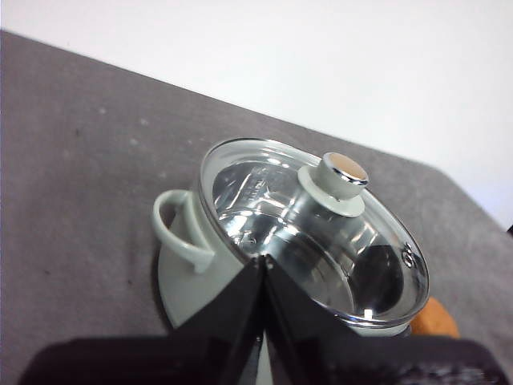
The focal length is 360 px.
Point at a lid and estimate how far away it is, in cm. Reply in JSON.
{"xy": [278, 220], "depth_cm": 46.0}
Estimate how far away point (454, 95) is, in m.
1.039
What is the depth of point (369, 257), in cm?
42.6
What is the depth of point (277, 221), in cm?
46.1
